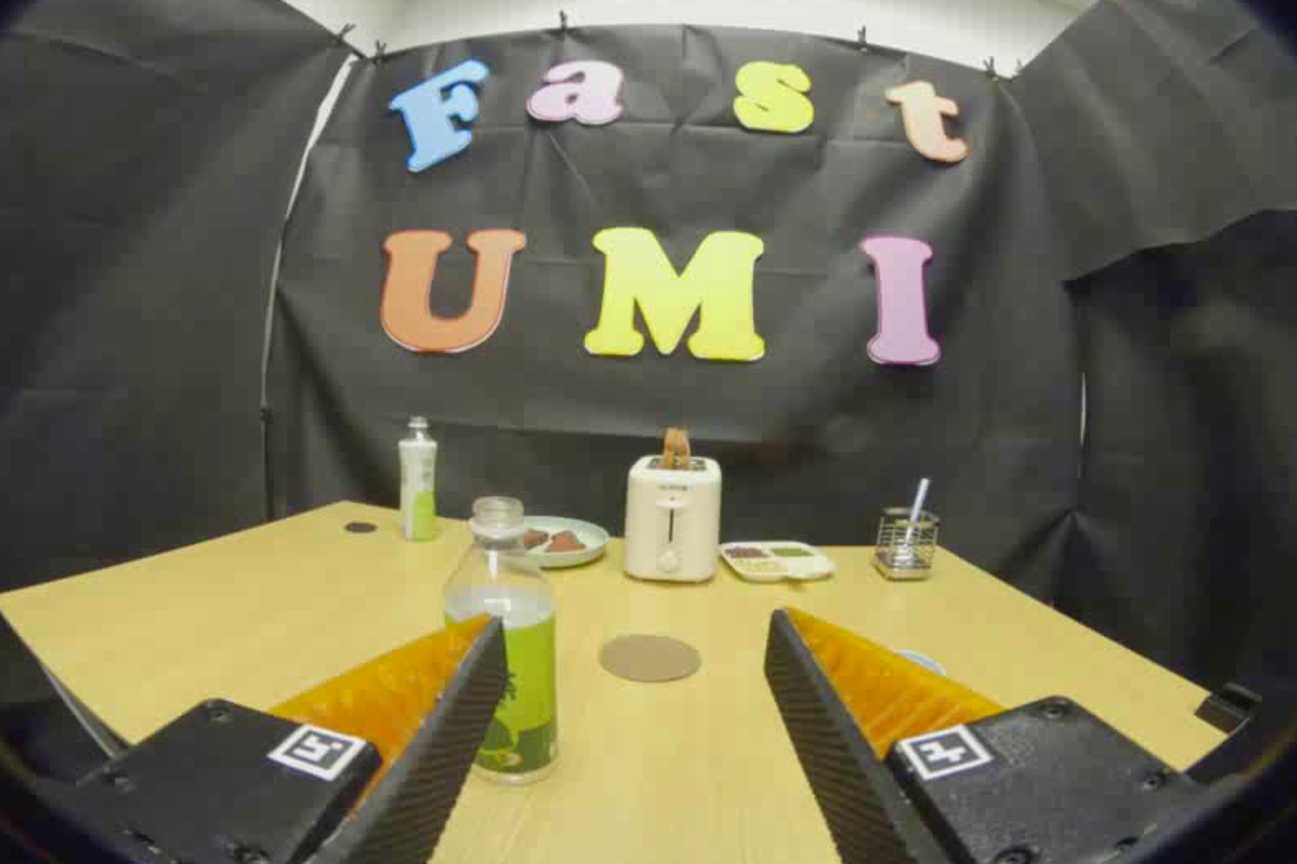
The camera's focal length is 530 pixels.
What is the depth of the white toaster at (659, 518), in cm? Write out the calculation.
Physical size ≈ 12.1 cm
Edge pixels: (626, 517), (719, 520)
Size in pixels = √((719 − 626)² + (520 − 517)²) = 93 px
Distance from the camera = focal length × physical size / size in pixels = 530 × 12.1 / 93 = 69.0 cm
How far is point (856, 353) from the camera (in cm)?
94.8
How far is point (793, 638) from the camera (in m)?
0.12
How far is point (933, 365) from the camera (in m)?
0.94
